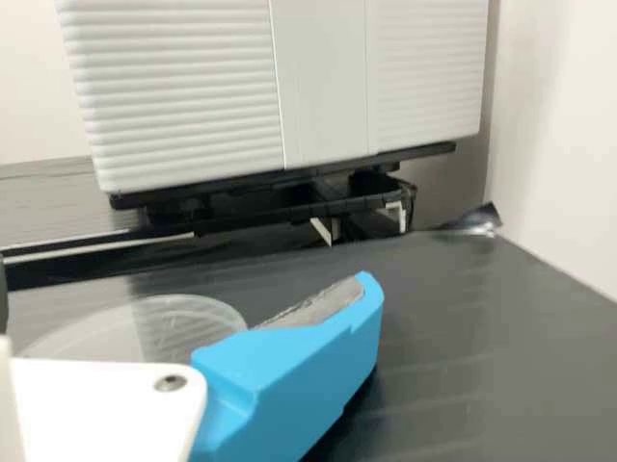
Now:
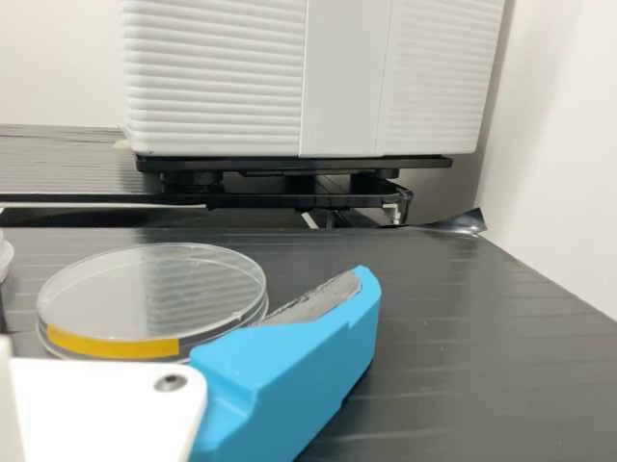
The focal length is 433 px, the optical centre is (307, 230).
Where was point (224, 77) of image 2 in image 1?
[188, 96]
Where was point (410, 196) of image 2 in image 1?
[413, 191]
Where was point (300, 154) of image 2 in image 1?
[285, 166]
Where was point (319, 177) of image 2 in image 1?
[314, 184]
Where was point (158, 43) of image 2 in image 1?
[109, 70]
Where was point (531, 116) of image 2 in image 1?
[536, 89]
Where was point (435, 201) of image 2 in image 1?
[442, 191]
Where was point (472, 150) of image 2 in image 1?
[475, 132]
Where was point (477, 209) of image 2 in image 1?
[489, 203]
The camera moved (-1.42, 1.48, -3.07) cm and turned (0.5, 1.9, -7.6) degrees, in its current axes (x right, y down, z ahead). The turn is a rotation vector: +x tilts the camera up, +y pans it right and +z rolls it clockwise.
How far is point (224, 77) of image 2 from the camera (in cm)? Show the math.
Same point in image 1: (188, 96)
Lens distortion: small
Corrected for the turn = (188, 96) rotated by (-0.5, -1.9, 7.6) degrees = (192, 83)
Disparity in x = 192 - 224 = -32 px
Pixels from centre = 192 - 307 = -115 px
Depth = (focal length * move right - pixels from centre * move ahead) / disparity = (433 * (-1.42) - (-115) * (-3.07)) / (-32) = (-614.86 - 353.05) / (-32) = -967.91 / (-32) = 30.2 cm
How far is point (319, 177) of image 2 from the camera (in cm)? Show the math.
Same point in image 1: (314, 184)
Lens distortion: small
Corrected for the turn = (314, 184) rotated by (-0.5, -1.9, 7.6) degrees = (305, 188)
Disparity in x = 305 - 319 = -14 px
Pixels from centre = 305 - 307 = -2 px
Depth = (focal length * move right - pixels from centre * move ahead) / disparity = (433 * (-1.42) - (-2) * (-3.07)) / (-14) = (-614.86 - 6.14) / (-14) = -621 / (-14) = 44.4 cm
